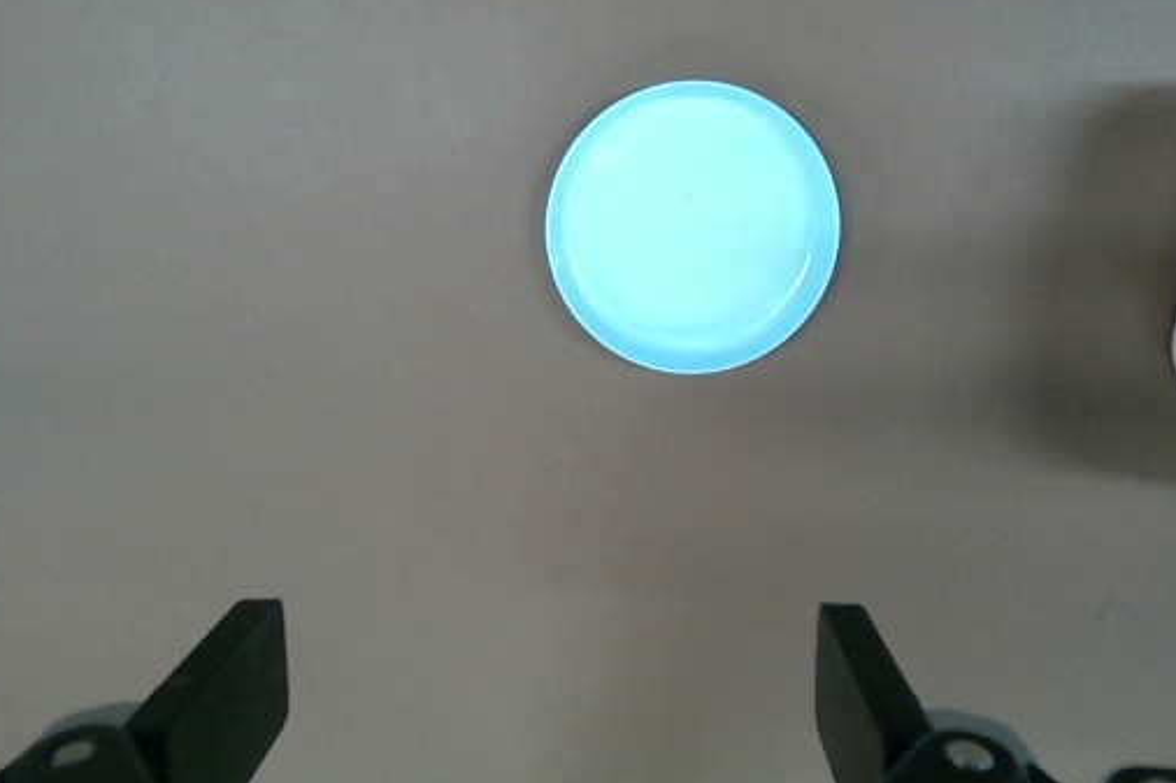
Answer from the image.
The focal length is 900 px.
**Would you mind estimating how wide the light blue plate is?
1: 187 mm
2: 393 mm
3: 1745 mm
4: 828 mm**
1

